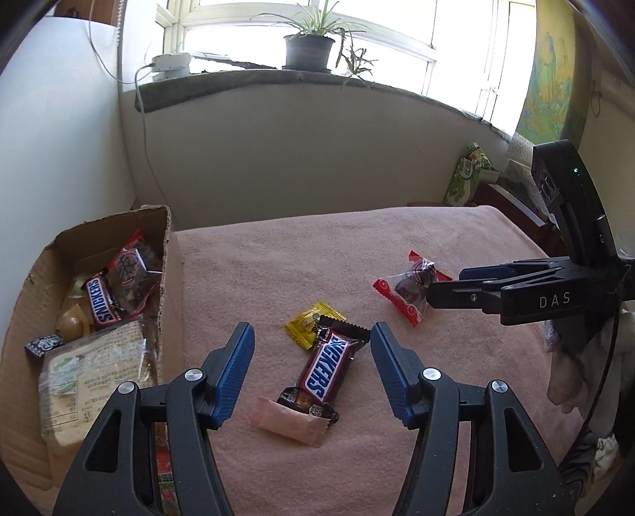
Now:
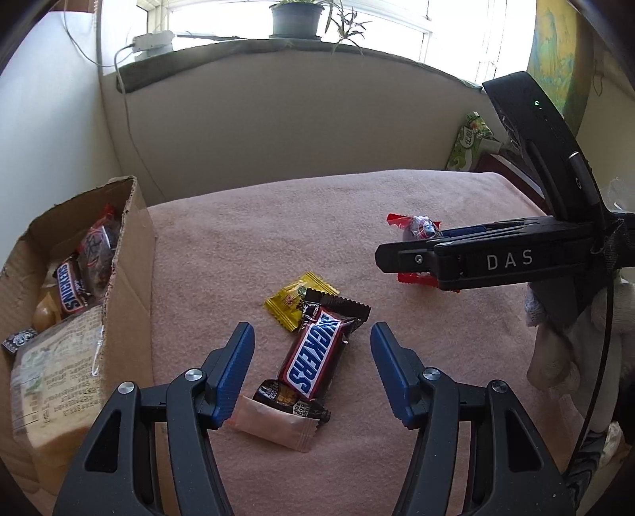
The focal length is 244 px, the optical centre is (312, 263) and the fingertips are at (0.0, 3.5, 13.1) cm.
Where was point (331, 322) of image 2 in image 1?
[340, 342]
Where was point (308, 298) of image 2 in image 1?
[321, 323]
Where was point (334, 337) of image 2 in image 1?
[343, 355]
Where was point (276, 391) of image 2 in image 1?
[295, 396]
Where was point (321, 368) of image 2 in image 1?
[333, 378]
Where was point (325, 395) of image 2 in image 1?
[334, 401]
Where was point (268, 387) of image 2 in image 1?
[289, 394]
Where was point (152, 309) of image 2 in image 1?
[183, 326]
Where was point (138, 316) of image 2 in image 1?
[176, 334]
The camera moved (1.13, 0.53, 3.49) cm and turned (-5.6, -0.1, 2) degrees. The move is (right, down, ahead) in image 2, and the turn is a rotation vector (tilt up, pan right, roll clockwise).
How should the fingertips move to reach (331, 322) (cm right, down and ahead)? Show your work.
Same point in image 1: (340, 342)
Lens distortion: too large to triangulate
Depth by eye ≈ 13.9 cm
Right of the camera = (x - centre x) × depth / focal length = (331 - 312) × 13.9 / 244 = 1.1 cm
Down from the camera = (y - centre y) × depth / focal length = (322 - 263) × 13.9 / 244 = 3.4 cm
Offset = (right, down, depth) - fingertips = (1.1, 3.4, 13.9) - (0.0, 3.5, 13.1) = (1.1, -0.1, 0.8) cm
Between the fingers? maybe
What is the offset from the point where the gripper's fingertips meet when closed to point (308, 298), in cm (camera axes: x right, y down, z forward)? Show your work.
Same point in image 1: (321, 323)
Lens distortion: small
With the camera's turn undone = (321, 323) rotated by (5.6, 0.1, -2) degrees = (323, 298)
Disparity in x = 323 - 308 = 15 px
Pixels from centre = 323 - 312 = 11 px
Depth = (focal length × move right - pixels from centre × move ahead) / disparity = (244 × 1.13 - 11 × 3.49) / 15 = (275.72 - 38.39) / 15 = 237.33 / 15 = 15.8 cm
Right of the camera = (x - centre x) × depth / focal length = (308 - 312) × 15.8 / 244 = -0.3 cm
Down from the camera = (y - centre y) × depth / focal length = (298 - 263) × 15.8 / 244 = 2.3 cm
Offset = (right, down, depth) - fingertips = (-0.3, 2.3, 15.8) - (0.0, 3.5, 13.1) = (-0.3, -1.2, 2.7) cm
Between the fingers? no
